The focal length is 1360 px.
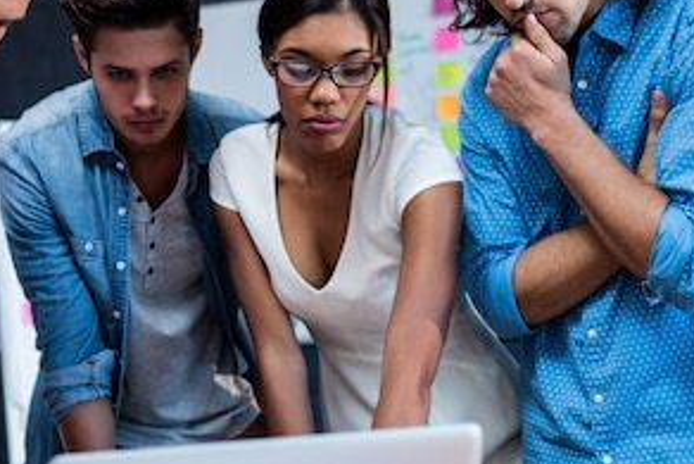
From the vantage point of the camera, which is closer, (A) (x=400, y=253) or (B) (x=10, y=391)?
(A) (x=400, y=253)

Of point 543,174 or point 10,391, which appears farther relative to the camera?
point 10,391

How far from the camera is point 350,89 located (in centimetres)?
197

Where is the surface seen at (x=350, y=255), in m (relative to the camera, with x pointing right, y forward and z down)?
(0.00, 2.02, 0.04)

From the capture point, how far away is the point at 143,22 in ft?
6.86

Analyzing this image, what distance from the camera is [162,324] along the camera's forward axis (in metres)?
2.26

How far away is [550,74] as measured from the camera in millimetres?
1846

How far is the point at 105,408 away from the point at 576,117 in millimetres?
897

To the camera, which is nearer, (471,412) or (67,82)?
(471,412)

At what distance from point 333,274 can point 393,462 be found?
37.1 inches

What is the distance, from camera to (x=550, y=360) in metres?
1.88

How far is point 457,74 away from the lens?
429 centimetres

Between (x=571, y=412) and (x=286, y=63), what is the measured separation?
0.63 m

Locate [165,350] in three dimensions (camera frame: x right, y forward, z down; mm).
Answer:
(-305, 2273, 200)

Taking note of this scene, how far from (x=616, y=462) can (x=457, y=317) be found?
0.37 m

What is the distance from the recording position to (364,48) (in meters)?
1.96

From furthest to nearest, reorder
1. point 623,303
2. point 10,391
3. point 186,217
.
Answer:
point 10,391
point 186,217
point 623,303

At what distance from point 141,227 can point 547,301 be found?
2.42ft

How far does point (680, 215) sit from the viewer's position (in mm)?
1719

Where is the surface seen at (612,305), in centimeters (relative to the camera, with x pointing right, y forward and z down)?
(35, 184, 10)

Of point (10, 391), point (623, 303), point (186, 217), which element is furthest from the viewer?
point (10, 391)

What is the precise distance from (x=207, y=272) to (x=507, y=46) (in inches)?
26.5

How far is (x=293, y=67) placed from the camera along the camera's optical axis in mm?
1961
